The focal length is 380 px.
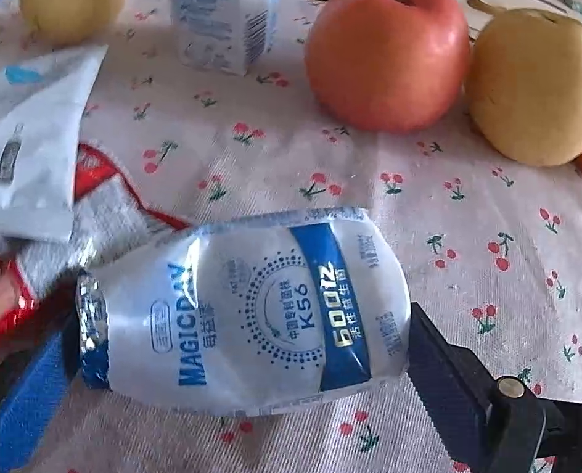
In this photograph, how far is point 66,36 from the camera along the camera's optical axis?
0.19 m

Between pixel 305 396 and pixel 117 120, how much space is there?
14.5 cm

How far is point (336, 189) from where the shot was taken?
14.7 centimetres

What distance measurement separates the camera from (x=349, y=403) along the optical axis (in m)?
0.10

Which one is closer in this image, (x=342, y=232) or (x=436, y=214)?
(x=342, y=232)

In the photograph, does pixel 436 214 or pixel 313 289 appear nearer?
pixel 313 289

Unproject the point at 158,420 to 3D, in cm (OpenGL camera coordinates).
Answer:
(-3.7, -5.5, -9.6)

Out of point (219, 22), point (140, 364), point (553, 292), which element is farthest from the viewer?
point (219, 22)

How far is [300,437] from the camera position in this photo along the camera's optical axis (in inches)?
3.88

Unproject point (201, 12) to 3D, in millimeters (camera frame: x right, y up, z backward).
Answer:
(-41, 108, -157)

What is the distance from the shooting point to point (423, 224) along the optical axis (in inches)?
5.56

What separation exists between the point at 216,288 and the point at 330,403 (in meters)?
0.05

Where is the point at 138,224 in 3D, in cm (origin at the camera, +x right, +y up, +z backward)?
(-4.8, 0.3, -11.4)

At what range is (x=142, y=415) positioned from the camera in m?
0.10

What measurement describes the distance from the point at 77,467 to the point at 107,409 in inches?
0.87

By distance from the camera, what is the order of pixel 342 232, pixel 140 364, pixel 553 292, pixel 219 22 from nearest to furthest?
1. pixel 140 364
2. pixel 342 232
3. pixel 553 292
4. pixel 219 22

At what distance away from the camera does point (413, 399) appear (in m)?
0.11

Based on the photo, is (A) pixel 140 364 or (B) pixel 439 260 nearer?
(A) pixel 140 364

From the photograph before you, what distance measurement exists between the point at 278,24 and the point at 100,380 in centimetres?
21.9

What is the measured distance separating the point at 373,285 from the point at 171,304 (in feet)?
0.18

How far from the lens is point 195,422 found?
98 mm

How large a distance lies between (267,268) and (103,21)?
0.20 metres

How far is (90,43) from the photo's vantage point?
197mm
